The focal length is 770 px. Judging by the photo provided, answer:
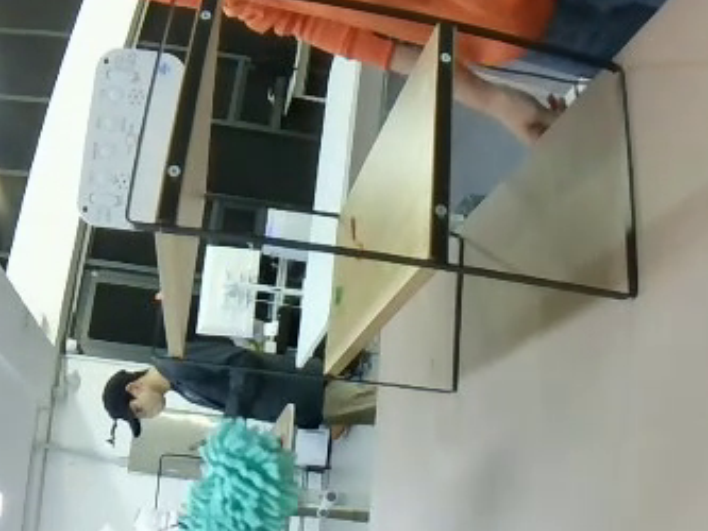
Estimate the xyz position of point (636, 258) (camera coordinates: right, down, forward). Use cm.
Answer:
(20.9, -0.9, 54.1)

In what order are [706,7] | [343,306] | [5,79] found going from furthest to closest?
[5,79], [343,306], [706,7]

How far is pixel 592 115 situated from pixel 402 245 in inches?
8.73

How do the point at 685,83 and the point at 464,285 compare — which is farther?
the point at 464,285

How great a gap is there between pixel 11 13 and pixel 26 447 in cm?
344.9

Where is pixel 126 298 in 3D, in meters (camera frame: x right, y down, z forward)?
(-1.724, 0.222, 5.627)

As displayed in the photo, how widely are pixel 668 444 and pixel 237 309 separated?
497.6 centimetres

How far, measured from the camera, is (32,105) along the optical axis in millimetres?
5540

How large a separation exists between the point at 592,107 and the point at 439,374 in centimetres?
44.4

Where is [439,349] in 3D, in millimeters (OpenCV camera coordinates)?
(111, 109, 994)

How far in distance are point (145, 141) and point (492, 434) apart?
0.462m

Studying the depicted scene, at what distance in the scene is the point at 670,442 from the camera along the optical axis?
458 mm

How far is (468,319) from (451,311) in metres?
0.068

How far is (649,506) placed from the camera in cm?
46.5

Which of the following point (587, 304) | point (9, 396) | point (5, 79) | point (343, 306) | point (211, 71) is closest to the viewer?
point (211, 71)

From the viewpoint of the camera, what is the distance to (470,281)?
911mm

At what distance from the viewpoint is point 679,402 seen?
457 mm

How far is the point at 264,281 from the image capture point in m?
5.417

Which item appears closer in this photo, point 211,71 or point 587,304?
point 211,71

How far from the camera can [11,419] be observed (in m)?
4.736

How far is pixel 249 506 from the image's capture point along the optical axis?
2.236ft

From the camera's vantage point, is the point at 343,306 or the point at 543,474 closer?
the point at 543,474

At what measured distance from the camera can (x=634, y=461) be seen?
49.6 cm
